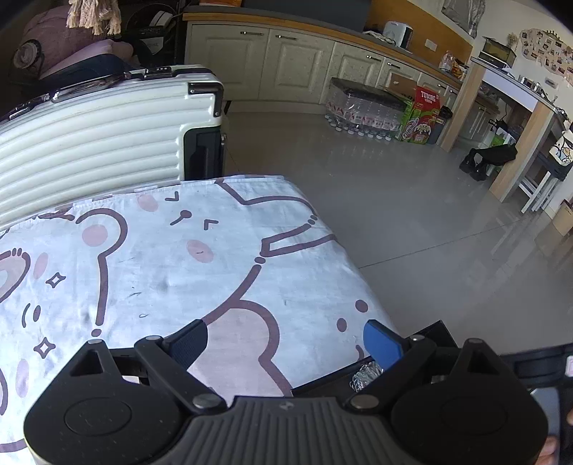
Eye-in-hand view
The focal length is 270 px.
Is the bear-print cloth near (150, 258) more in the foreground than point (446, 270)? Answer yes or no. Yes.
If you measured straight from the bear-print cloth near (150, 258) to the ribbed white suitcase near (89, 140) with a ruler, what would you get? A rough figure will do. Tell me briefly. Estimated: 22 centimeters.
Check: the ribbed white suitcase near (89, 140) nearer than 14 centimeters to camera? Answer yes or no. No.
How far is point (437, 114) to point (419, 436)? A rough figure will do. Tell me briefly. Somewhere around 179 centimeters.
